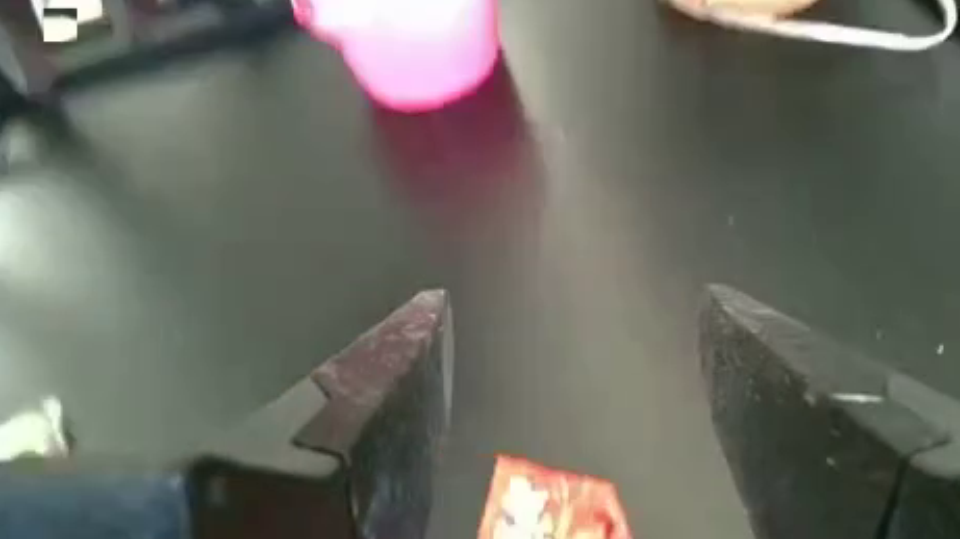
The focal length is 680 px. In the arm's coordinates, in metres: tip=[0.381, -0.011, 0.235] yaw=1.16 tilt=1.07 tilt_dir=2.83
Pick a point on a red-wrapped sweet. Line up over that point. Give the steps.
Red-wrapped sweet: pixel (552, 529)
Spot straight below the gripper: below the image
Offset right in the image ≈ -0.031 m
Offset up in the image ≈ 0.028 m
Image right, in the arm's axes = (cos(yaw), sin(yaw)) = (cos(1.16), sin(1.16)) = (0.399, 0.917)
Image up, in the arm's axes = (-sin(yaw), cos(yaw)) = (-0.917, 0.399)
Move = offset right × image right + offset up × image up = -0.031 × (0.399, 0.917) + 0.028 × (-0.917, 0.399) = (-0.038, -0.017) m
New position = tip + move = (0.381, -0.011) + (-0.038, -0.017) = (0.343, -0.028) m
Distance to move = √((-0.038)² + (-0.017)²) = 0.042 m
Already lined up (within 0.02 m)? 0.042 ≥ 0.02, so no
